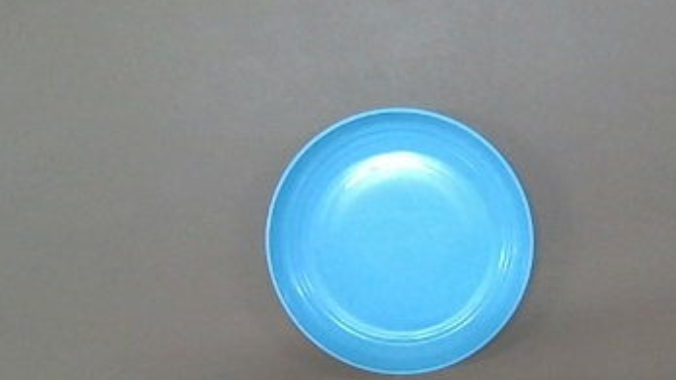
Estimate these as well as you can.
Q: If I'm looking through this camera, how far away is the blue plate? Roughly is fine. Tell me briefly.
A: The blue plate sits 57 centimetres from the camera.
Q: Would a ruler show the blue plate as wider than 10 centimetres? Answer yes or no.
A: Yes.
